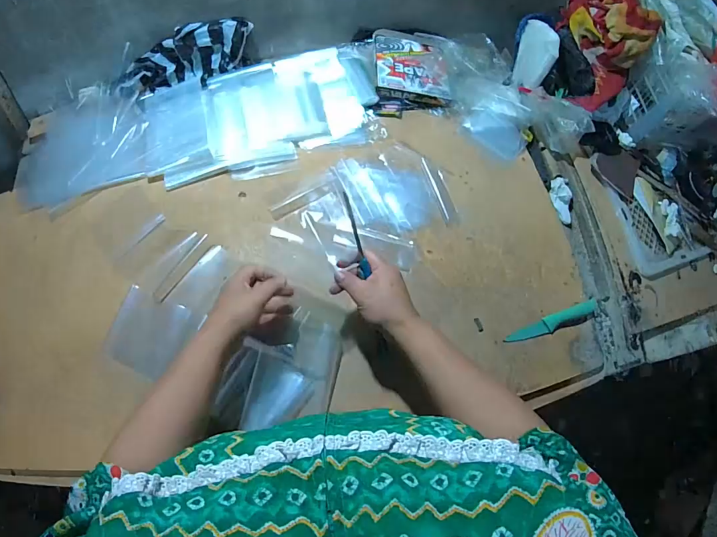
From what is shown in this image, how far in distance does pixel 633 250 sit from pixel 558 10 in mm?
521

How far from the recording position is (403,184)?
24.66 inches

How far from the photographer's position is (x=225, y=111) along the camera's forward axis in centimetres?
62.2

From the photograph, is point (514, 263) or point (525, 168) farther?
point (525, 168)

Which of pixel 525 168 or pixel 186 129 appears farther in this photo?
pixel 525 168

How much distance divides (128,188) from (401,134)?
1.531 ft

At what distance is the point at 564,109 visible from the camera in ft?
2.183

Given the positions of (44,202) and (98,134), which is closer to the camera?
(44,202)

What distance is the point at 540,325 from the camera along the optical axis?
570 mm

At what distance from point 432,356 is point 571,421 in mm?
1258

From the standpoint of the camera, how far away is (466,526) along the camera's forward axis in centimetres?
19.8

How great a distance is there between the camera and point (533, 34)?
0.639m

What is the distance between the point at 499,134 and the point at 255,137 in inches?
16.91

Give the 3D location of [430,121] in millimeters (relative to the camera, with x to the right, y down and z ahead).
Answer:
(134, -259, 690)

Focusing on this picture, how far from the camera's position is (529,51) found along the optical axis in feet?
2.129

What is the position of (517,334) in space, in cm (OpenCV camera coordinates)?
(23.6, 9.4, 56.3)

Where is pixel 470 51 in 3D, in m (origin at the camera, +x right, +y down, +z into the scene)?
(0.248, -0.447, 0.744)

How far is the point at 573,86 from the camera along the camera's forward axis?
2.285 feet

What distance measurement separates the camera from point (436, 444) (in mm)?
251

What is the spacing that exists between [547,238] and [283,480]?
58.1 centimetres

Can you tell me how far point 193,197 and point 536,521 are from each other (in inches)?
23.60
